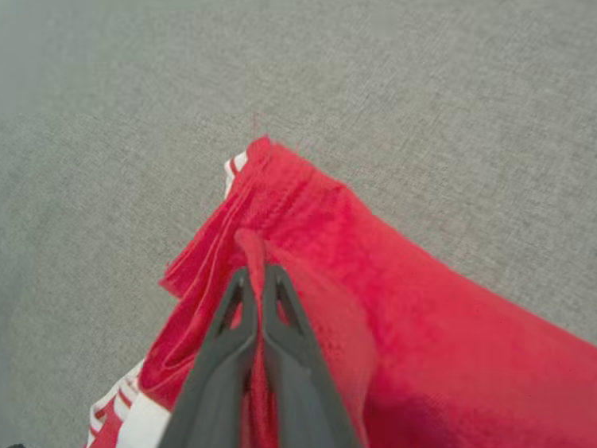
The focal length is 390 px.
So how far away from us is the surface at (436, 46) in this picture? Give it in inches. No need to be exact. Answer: 8
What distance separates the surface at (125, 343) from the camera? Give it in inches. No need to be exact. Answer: 7
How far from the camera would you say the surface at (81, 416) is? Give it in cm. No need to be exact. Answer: 19
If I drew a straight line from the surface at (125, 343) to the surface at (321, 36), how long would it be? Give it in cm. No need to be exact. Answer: 20
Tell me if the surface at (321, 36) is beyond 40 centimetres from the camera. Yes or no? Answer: No.
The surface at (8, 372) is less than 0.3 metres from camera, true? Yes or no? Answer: Yes.
